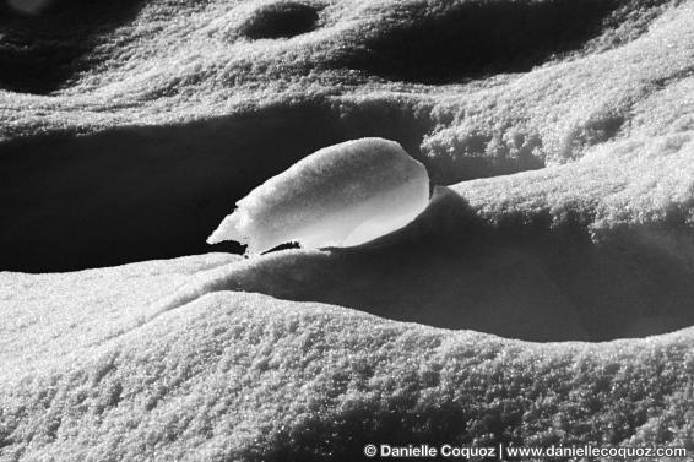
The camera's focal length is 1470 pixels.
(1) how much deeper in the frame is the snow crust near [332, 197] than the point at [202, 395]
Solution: I'd say 0.23 m.
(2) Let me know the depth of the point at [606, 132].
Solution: Somewhere near 1.61 m.
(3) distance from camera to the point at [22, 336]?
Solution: About 1.46 m from the camera.
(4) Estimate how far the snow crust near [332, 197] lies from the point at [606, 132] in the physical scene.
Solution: Somewhere around 0.34 m.
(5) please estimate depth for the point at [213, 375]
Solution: Roughly 1.26 m from the viewpoint.
